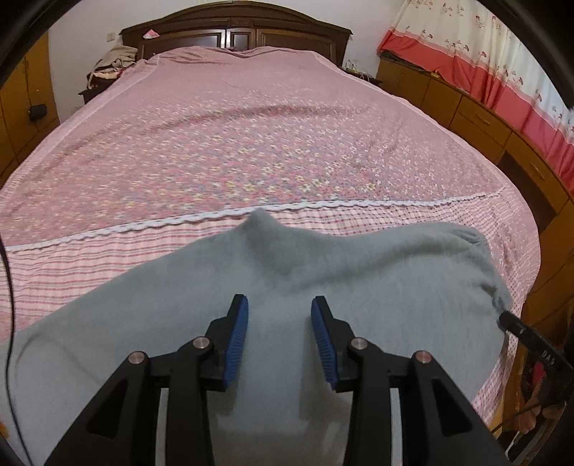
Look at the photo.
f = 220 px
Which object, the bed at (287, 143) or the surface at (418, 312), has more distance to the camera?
The bed at (287, 143)
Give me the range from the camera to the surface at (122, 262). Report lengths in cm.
14.6cm
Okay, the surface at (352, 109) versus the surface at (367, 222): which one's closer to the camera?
The surface at (367, 222)
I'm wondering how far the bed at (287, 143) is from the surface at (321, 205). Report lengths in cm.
11.2cm
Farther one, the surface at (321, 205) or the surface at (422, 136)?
The surface at (422, 136)
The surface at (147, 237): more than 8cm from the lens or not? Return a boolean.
True
